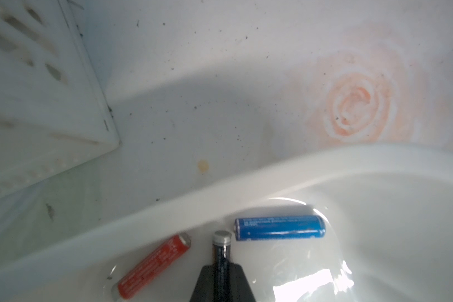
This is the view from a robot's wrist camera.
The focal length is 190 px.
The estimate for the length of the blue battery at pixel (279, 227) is 0.043m.
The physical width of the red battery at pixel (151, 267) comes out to 0.010m.
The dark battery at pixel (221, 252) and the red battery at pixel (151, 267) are 0.034m apart.
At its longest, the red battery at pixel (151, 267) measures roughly 0.045m.
